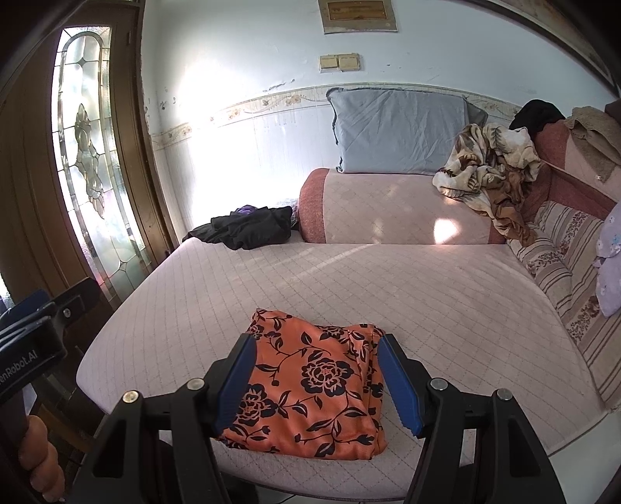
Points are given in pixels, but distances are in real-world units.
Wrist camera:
* **Distance (point column 345, row 162, point column 388, row 249):** 0.383 m
* **point column 142, row 114 depth:** 0.817 m
* **z offset point column 121, row 283 from point column 388, row 249:** 0.149 m
* **depth reading for point column 498, row 351:** 0.355 m
